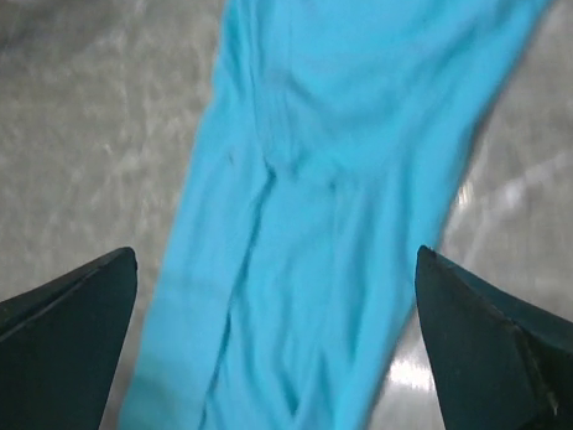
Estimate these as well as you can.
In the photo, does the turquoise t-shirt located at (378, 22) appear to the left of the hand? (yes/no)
No
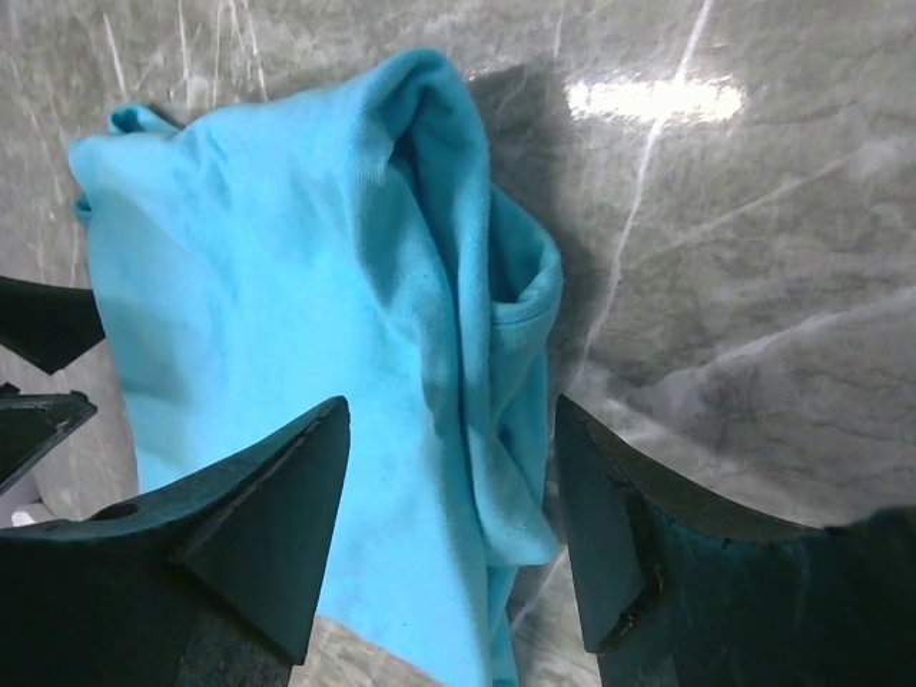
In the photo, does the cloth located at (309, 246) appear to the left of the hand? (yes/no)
Yes
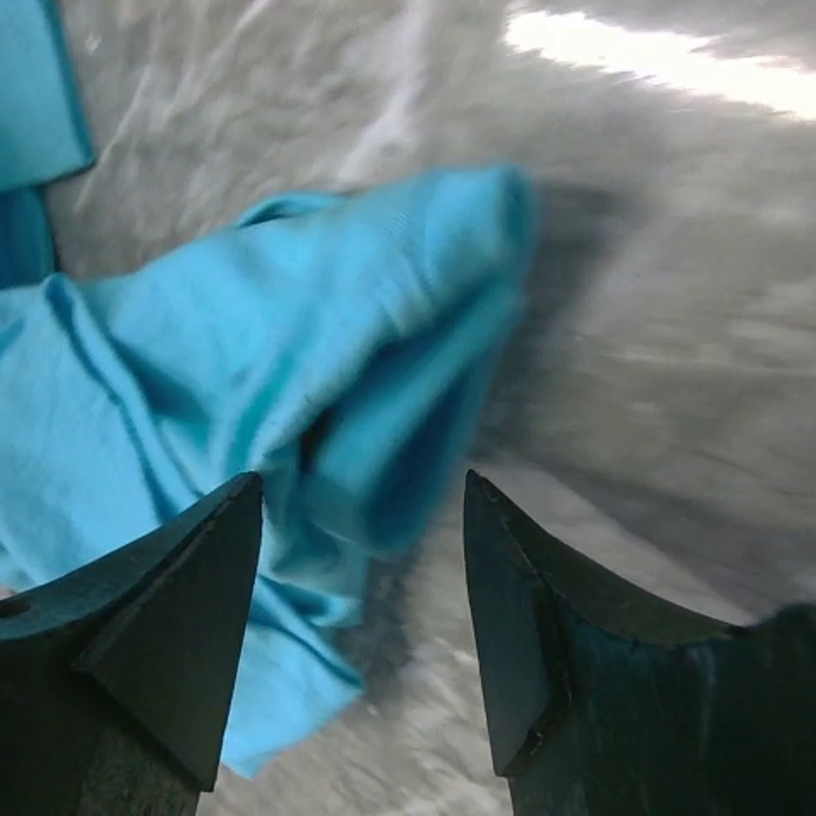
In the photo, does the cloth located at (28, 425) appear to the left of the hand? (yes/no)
Yes
